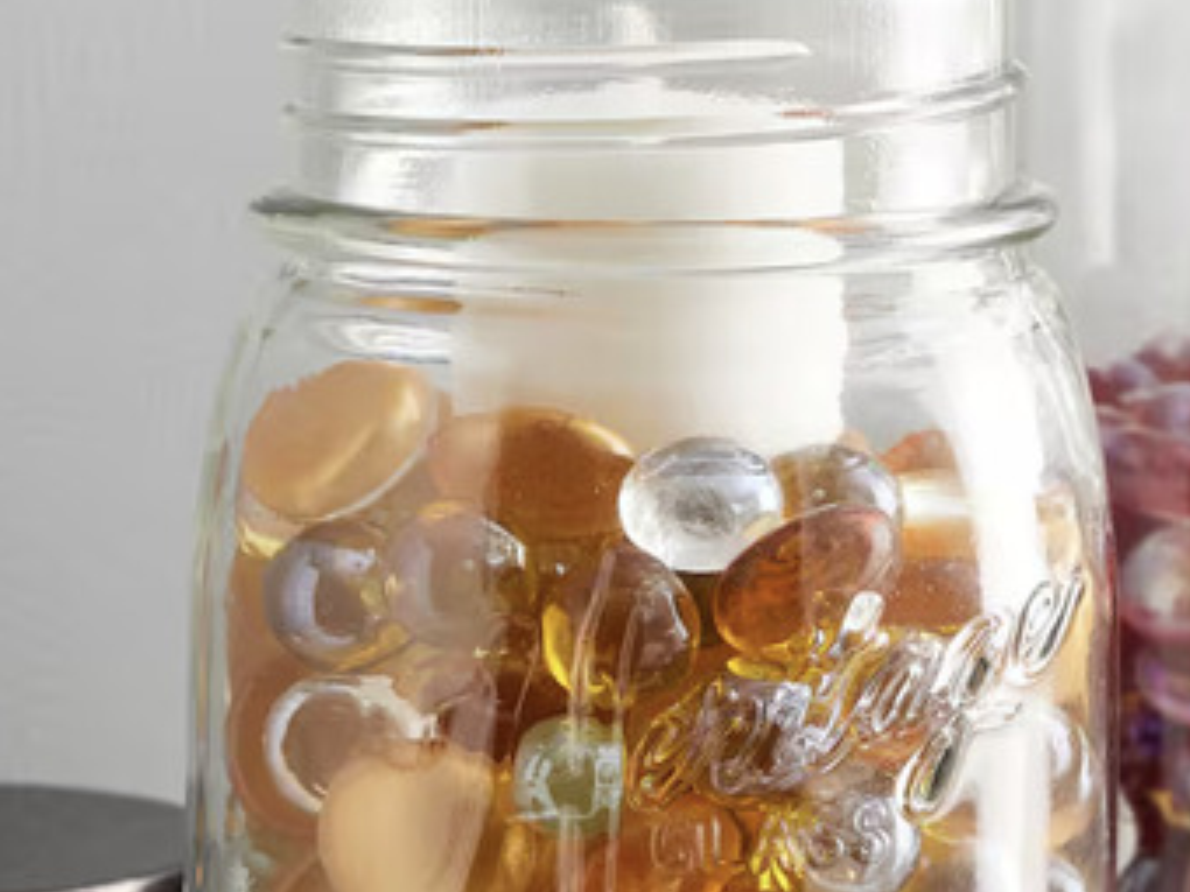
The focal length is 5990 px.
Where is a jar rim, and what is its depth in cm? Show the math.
Pixel: (652, 71)
Edge pixels: (295, 71), (1016, 71)
Size in pixels = 1016 - 295 = 721 px
Real size ≈ 7.1 cm
Depth = focal length * real size / size in pixels = 5990 * 7.1 / 721 = 59.0 cm
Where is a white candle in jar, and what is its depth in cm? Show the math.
Pixel: (663, 274)
Edge pixels: (446, 197), (845, 341)
Size in pixels = sqrt((845 - 446)^2 + (341 - 197)^2) = 424 px
Real size ≈ 4.2 cm
Depth = focal length * real size / size in pixels = 5990 * 4.2 / 424 = 59.3 cm
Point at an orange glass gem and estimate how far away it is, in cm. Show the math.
Pixel: (533, 473)
Edge pixels: (432, 446), (617, 494)
Size in pixels = sqrt((617 - 432)^2 + (494 - 446)^2) = 191 px
Real size ≈ 1.9 cm
Depth = focal length * real size / size in pixels = 5990 * 1.9 / 191 = 59.6 cm
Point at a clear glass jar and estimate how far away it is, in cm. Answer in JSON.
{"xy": [652, 624], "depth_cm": 57.8}
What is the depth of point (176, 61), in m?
0.73
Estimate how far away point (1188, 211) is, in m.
0.69
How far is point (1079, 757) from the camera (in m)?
0.61
